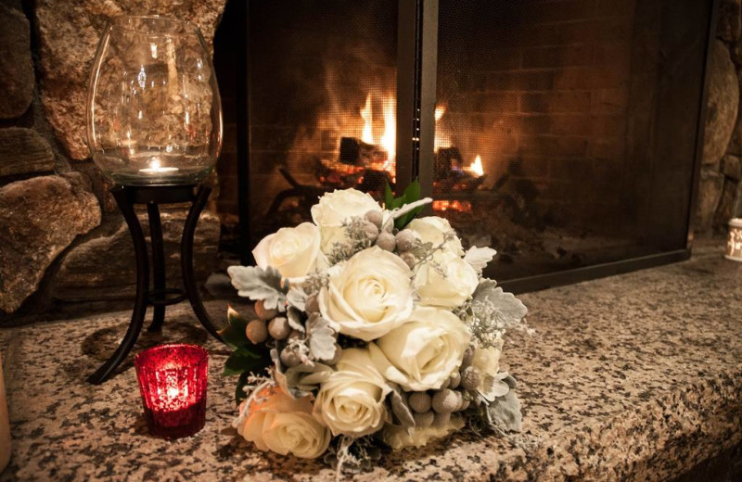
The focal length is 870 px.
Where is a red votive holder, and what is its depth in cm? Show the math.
Location: (173, 388)
Edge pixels: (170, 345), (176, 437)
Size in pixels = √((176 − 170)² + (437 − 345)²) = 92 px
True size ≈ 7.6 cm
Depth = focal length × true size / size in pixels = 870 × 7.6 / 92 = 71.9 cm
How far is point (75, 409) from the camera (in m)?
0.76
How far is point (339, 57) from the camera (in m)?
1.03
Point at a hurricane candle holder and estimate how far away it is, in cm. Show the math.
Location: (155, 149)
Edge pixels: (152, 16), (155, 330)
Size in pixels = √((155 − 152)² + (330 − 16)²) = 314 px
True size ≈ 29.5 cm
Depth = focal length × true size / size in pixels = 870 × 29.5 / 314 = 81.7 cm
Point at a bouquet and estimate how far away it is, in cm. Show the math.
Location: (368, 333)
Edge pixels: (226, 361), (524, 313)
Size in pixels = √((524 − 226)² + (361 − 313)²) = 302 px
True size ≈ 23.8 cm
Depth = focal length × true size / size in pixels = 870 × 23.8 / 302 = 68.6 cm
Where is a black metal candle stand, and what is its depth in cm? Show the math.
Location: (158, 262)
Edge pixels: (104, 381), (171, 186)
Size in pixels = √((171 − 104)² + (381 − 186)²) = 206 px
True size ≈ 19.4 cm
Depth = focal length × true size / size in pixels = 870 × 19.4 / 206 = 81.9 cm
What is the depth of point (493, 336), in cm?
72.1
